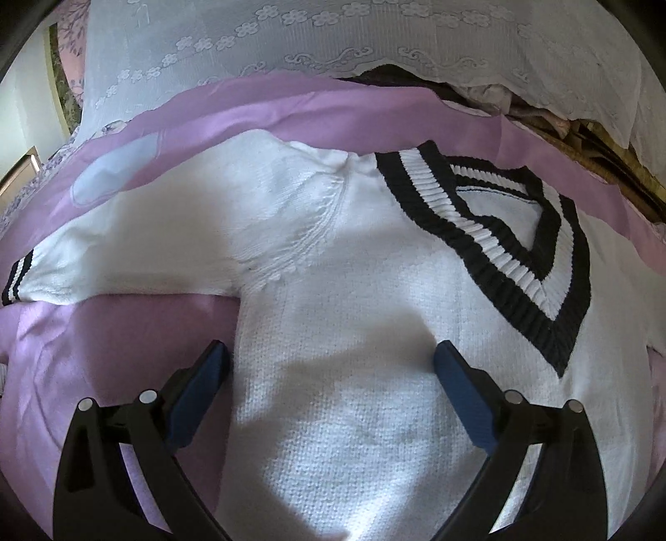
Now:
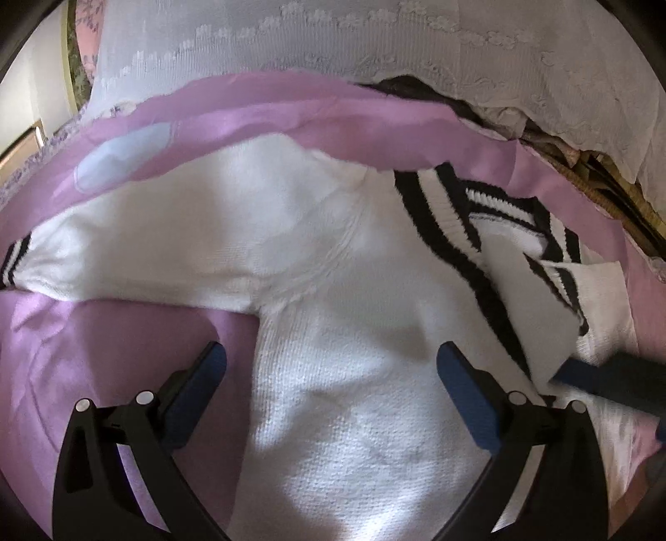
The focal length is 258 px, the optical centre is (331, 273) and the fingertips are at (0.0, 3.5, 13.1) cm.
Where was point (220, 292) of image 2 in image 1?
[204, 277]
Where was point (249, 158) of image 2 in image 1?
[231, 154]
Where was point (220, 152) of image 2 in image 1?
[204, 153]
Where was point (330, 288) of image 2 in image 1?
[309, 264]
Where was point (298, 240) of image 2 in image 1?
[278, 223]
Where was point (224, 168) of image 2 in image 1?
[208, 166]
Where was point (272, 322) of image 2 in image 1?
[251, 301]
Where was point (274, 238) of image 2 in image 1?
[254, 224]
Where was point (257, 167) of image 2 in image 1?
[238, 161]
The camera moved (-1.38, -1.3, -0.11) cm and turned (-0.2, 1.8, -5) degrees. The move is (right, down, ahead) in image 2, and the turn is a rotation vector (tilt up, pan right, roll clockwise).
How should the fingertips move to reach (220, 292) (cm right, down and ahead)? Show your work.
Match in image 1: (204, 277)
Lens distortion: too large to triangulate
Depth by eye ≈ 11.9 cm
Right of the camera ≈ -5.5 cm
Down from the camera ≈ 0.9 cm
Offset = (right, down, depth) - fingertips = (-5.5, 0.9, 11.9) - (0.0, 3.5, 13.1) = (-5.5, -2.6, -1.2) cm
If I closed now, would that point be between the fingertips? no
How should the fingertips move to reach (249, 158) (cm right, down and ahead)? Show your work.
Match in image 1: (231, 154)
Lens distortion: too large to triangulate
Depth by eye ≈ 17.1 cm
Right of the camera ≈ -6.1 cm
Down from the camera ≈ -8.6 cm
Offset = (right, down, depth) - fingertips = (-6.1, -8.6, 17.1) - (0.0, 3.5, 13.1) = (-6.1, -12.1, 4.0) cm
If I closed now, would that point be between the fingertips? no
